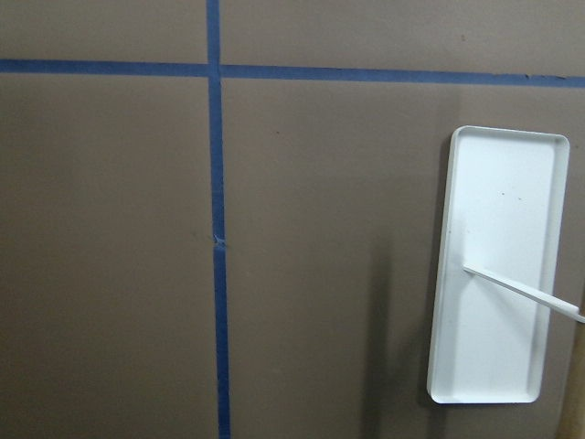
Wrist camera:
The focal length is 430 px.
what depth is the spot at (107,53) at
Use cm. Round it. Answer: Maybe 32 centimetres.
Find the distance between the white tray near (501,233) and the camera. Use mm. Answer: 373 millimetres.
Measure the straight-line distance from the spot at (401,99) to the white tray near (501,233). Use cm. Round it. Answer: That's roughly 15 centimetres.
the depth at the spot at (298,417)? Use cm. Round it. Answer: Close to 37 centimetres.
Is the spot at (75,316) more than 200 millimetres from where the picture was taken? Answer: yes
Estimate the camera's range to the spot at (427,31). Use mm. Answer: It's roughly 348 millimetres from the lens.
